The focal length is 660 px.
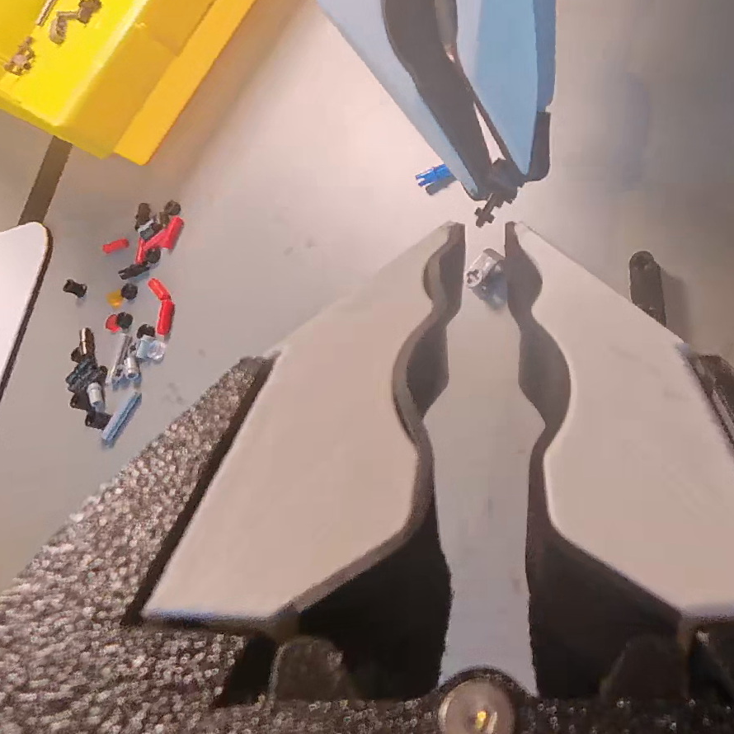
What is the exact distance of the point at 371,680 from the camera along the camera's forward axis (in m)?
0.198

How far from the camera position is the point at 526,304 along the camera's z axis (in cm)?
12.2

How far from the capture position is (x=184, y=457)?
0.088m

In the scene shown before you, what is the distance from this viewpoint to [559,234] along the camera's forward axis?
0.672 ft

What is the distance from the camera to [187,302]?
1.044 ft

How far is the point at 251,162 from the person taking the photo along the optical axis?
1.059ft
